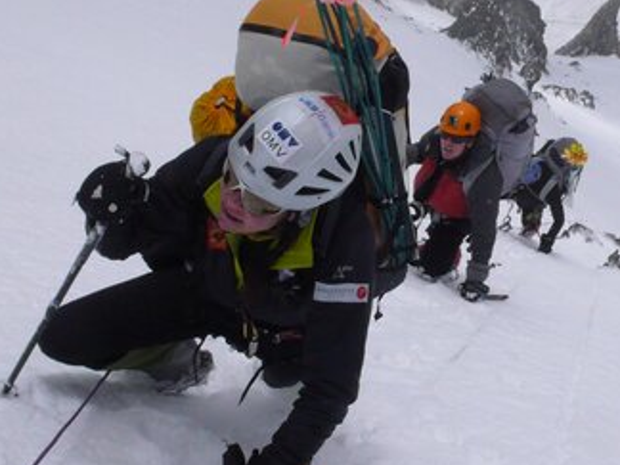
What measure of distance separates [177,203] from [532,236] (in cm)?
1002

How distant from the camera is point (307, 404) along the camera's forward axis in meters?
2.63

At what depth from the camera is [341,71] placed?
288 centimetres

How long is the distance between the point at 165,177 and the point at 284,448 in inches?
48.2

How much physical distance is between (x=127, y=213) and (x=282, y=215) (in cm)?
65

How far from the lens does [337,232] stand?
2.74 m

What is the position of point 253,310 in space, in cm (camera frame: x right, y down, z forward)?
(-21, 31, 300)

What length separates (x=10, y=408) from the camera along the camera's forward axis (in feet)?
9.88

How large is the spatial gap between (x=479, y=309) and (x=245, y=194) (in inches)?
164

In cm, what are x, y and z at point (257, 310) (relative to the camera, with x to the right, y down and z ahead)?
(-20, 31, 299)

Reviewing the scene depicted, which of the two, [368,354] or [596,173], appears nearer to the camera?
[368,354]

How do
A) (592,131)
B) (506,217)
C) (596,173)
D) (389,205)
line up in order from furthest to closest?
(592,131)
(596,173)
(506,217)
(389,205)

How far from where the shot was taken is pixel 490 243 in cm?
689

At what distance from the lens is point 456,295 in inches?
263

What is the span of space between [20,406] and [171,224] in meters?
0.89

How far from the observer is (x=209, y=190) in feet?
9.97

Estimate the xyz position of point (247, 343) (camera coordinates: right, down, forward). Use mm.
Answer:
(-266, 496, 3372)

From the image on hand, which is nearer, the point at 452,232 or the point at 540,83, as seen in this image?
the point at 452,232

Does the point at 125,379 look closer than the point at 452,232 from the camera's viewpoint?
Yes

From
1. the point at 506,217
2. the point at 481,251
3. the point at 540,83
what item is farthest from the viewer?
the point at 540,83

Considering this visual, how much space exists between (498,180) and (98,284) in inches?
148

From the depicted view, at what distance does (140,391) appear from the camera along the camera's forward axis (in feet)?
11.5

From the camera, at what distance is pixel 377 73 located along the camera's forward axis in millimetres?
2985
